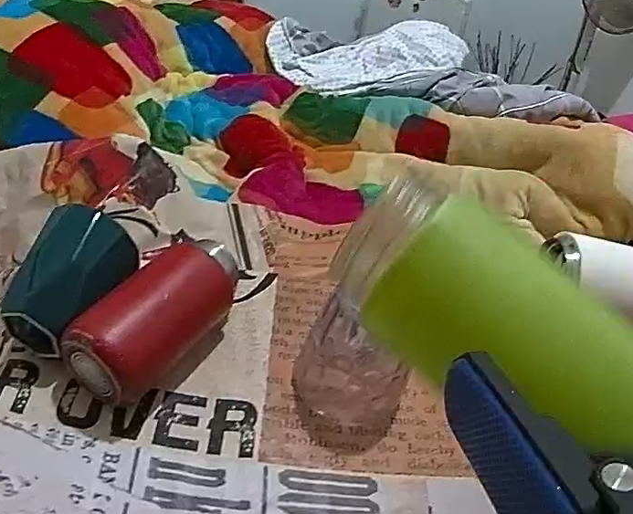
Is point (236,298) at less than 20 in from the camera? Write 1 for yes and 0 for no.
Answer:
1
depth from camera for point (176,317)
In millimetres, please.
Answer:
326 mm
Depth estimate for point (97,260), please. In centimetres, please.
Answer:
32.8 cm
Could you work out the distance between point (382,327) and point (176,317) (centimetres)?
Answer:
17.2 cm
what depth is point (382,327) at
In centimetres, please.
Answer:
19.0 cm
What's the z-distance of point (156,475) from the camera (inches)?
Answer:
11.4 in
